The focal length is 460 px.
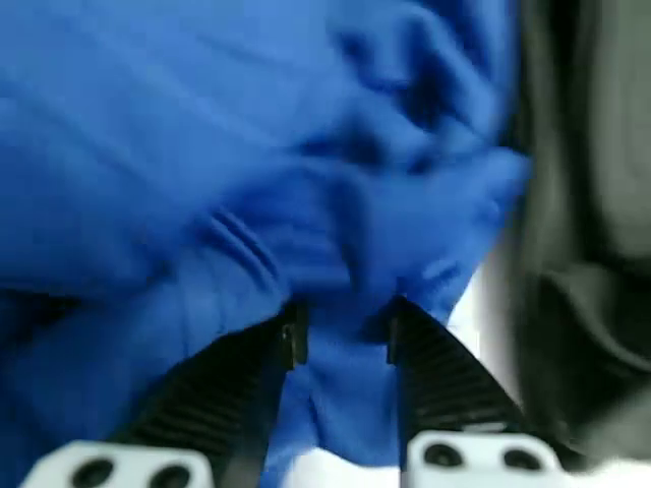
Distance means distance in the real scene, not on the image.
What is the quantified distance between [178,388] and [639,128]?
0.386 ft

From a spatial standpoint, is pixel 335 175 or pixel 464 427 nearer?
pixel 464 427

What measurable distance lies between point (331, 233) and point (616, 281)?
7.7 cm

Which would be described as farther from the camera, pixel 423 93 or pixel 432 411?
pixel 423 93

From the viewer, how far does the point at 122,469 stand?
0.070 m

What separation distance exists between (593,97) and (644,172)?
23mm

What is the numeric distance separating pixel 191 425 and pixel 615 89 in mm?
115

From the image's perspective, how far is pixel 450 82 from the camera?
10.8 cm

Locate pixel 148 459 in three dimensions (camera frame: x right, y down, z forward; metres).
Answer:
(-0.028, 0.034, 0.072)

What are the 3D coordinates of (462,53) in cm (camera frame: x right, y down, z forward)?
(3.2, -4.4, 10.6)

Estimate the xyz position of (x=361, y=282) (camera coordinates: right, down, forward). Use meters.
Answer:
(0.010, 0.011, 0.123)

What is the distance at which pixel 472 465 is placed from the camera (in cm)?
7.1

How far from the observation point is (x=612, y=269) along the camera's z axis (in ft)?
0.402

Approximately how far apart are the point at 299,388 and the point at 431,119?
8.2 centimetres

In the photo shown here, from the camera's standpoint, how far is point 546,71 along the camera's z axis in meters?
0.108

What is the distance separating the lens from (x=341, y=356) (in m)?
0.131

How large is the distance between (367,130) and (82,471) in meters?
0.088

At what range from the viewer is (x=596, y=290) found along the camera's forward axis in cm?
12.3

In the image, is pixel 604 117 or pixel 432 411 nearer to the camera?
pixel 432 411

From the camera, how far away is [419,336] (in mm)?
110

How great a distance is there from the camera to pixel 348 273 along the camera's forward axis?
123mm
